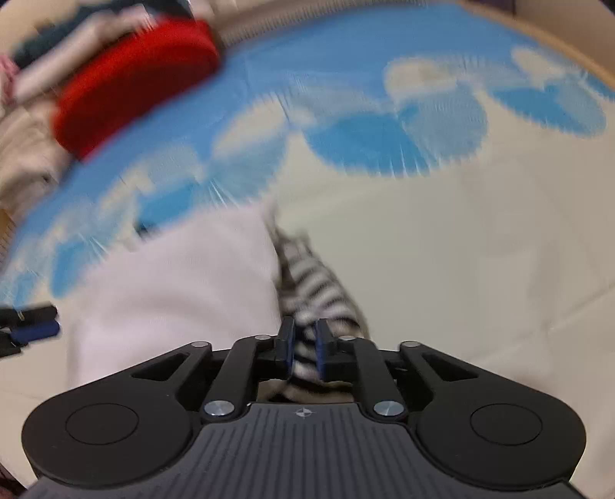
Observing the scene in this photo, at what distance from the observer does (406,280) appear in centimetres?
21.7

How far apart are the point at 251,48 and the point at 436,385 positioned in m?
0.97

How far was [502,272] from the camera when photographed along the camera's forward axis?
19.2cm

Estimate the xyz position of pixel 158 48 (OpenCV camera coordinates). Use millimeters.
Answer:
(-385, -554, 528)

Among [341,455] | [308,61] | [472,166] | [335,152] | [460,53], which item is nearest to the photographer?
[341,455]

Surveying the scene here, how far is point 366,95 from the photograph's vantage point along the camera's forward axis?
37.5 cm

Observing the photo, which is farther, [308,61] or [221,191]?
[308,61]

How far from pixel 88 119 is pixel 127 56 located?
241 millimetres

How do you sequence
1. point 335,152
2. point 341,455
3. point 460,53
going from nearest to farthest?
1. point 341,455
2. point 335,152
3. point 460,53

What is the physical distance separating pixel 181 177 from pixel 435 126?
1.217 feet

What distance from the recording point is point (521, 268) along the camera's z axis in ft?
0.61

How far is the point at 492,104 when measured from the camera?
295 mm

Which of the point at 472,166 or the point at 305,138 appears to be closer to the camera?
the point at 472,166

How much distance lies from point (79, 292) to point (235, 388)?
0.46 metres

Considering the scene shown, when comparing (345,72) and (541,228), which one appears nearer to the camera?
(541,228)

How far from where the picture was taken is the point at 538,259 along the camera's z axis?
7.25 inches

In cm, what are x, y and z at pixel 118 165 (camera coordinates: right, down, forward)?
(-44.3, -22.3, 55.3)

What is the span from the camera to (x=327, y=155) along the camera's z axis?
0.32m

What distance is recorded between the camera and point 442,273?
0.21 m

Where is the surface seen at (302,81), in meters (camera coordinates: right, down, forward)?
(-0.005, -0.328, 0.460)

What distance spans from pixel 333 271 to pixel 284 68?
513 mm

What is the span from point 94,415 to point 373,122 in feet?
1.25

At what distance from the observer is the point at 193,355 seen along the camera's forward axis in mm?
81
